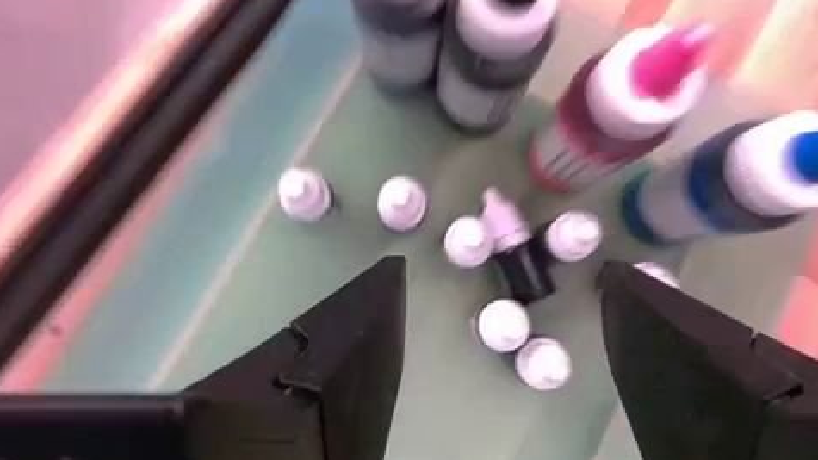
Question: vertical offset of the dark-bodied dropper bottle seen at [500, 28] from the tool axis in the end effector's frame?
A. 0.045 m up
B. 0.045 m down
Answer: A

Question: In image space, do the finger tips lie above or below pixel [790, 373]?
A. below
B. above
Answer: B

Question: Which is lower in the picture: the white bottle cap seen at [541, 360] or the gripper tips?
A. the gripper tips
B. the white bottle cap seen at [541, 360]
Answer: B

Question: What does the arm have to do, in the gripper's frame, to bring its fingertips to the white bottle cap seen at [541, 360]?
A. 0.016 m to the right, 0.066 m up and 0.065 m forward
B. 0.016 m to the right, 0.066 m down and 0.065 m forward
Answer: B

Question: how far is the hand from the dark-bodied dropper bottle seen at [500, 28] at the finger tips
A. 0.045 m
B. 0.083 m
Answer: B

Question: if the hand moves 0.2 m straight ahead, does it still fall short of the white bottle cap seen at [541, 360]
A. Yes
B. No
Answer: B

